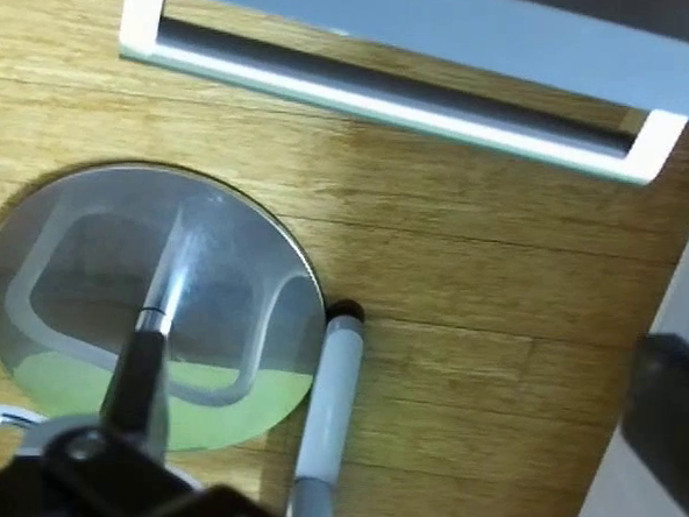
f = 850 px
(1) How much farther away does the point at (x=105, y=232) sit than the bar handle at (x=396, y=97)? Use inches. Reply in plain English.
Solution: From the camera, the point at (x=105, y=232) is more distant than the bar handle at (x=396, y=97) by 33in.
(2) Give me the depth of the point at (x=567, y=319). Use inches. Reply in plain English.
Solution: From where the picture was taken, the point at (x=567, y=319) is about 45in away.
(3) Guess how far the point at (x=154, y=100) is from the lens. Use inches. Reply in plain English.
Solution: Measured from the camera, the point at (x=154, y=100) is 40in away.
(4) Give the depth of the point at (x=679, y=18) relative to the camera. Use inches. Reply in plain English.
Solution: In camera coordinates, the point at (x=679, y=18) has a depth of 9in.
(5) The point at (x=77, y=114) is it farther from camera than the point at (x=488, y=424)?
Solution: No.
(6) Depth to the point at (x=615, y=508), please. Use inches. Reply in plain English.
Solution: Judging by eye, the point at (x=615, y=508) is 43in from the camera.
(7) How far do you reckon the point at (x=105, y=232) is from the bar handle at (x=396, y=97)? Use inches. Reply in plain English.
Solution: A straight line from the point at (x=105, y=232) to the bar handle at (x=396, y=97) would be 35in long.
